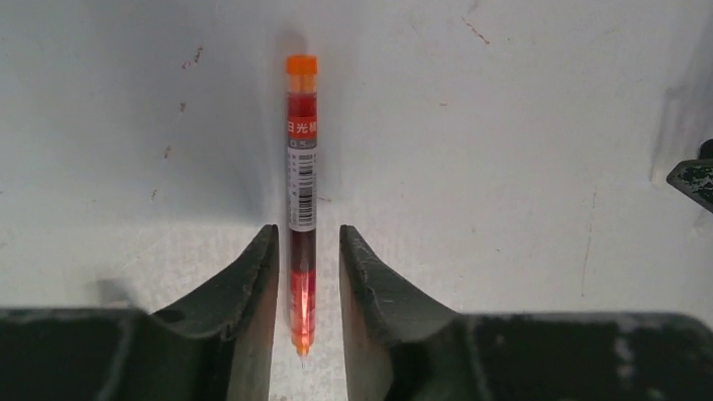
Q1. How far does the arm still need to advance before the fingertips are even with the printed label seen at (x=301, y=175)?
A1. 0.4 inches

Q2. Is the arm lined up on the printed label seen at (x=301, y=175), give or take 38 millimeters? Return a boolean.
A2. true

